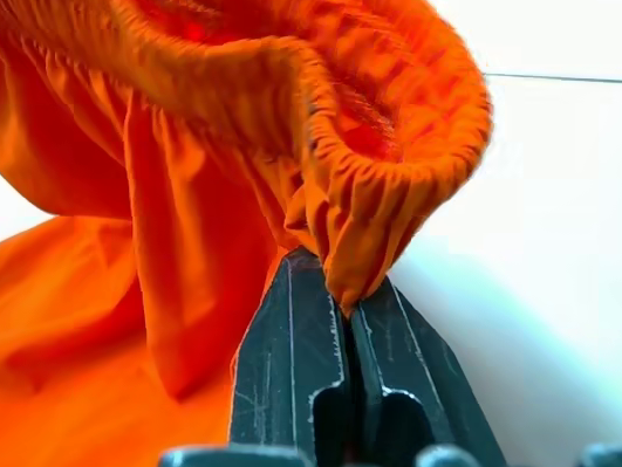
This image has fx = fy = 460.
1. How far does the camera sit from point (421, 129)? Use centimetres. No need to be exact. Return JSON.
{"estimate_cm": 7}
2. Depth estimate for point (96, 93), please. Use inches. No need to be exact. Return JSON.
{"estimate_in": 4}
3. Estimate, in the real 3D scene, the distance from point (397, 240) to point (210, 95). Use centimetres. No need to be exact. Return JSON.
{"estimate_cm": 4}
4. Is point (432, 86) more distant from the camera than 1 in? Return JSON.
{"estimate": true}
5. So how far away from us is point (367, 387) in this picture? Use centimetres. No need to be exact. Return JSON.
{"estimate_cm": 6}
